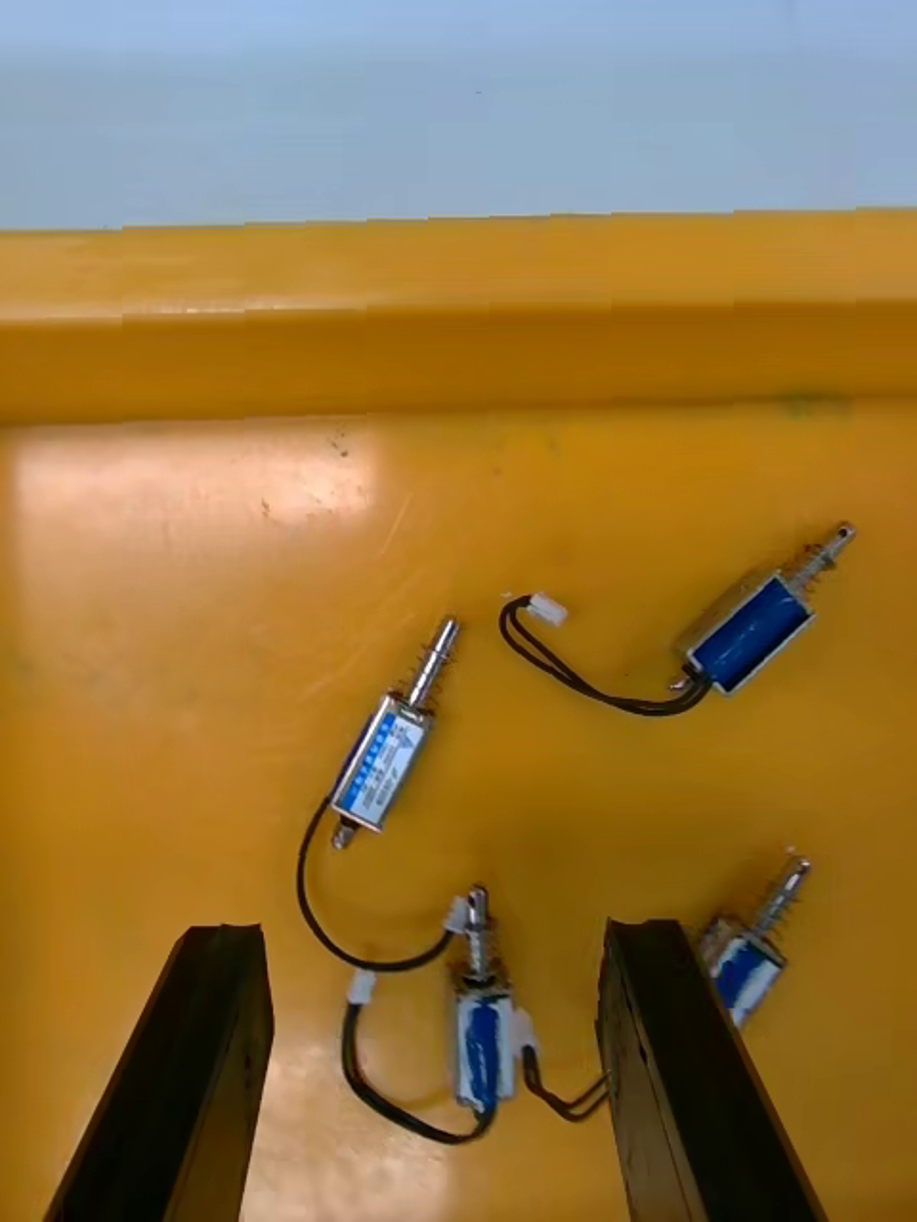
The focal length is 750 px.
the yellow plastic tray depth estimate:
7.4 inches.
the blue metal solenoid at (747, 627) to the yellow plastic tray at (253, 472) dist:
5.0 inches.
